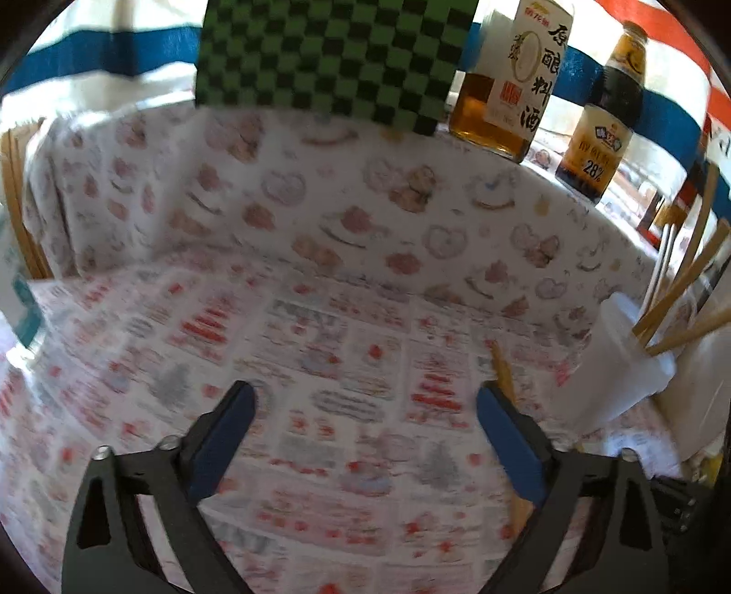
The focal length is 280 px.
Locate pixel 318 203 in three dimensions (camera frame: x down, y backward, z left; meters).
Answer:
(-0.078, -0.203, 0.035)

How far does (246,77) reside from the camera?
125 millimetres

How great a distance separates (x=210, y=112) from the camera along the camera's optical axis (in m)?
0.153

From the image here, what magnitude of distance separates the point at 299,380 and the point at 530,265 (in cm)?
21.8

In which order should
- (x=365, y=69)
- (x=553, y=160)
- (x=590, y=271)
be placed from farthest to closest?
(x=553, y=160), (x=590, y=271), (x=365, y=69)

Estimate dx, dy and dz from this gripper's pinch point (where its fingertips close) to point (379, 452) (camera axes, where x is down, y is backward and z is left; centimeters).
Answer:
(5.2, -1.9, -1.0)

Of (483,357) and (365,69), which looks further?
(483,357)

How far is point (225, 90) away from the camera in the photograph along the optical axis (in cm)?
13.0

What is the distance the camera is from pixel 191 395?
0.471 feet

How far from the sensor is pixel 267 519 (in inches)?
4.18

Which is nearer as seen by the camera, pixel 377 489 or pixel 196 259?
pixel 377 489

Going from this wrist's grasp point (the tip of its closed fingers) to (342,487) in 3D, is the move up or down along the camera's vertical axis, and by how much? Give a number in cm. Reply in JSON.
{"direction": "down", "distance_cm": 6.4}

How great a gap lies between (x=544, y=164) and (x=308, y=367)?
1.085 ft

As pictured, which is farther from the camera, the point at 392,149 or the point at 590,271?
the point at 590,271

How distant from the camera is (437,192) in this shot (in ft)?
0.622

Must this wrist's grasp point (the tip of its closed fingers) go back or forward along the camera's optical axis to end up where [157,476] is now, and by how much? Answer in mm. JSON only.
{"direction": "back", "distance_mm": 82}

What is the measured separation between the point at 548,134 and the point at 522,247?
0.457ft

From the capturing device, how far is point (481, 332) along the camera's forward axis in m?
0.248

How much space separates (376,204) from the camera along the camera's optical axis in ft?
0.654

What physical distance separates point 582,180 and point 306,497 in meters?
0.342

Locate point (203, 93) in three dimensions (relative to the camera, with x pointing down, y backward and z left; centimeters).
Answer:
(-14.8, -13.0, 11.2)

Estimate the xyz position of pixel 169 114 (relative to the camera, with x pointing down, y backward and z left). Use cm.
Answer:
(-16.4, -15.5, 16.7)

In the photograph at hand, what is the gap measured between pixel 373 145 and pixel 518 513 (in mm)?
269

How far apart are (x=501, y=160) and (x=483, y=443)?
0.673ft

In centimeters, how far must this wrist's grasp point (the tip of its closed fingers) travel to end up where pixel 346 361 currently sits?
6.4

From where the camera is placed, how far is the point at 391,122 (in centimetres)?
14.6

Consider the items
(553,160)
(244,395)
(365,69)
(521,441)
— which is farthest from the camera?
(553,160)
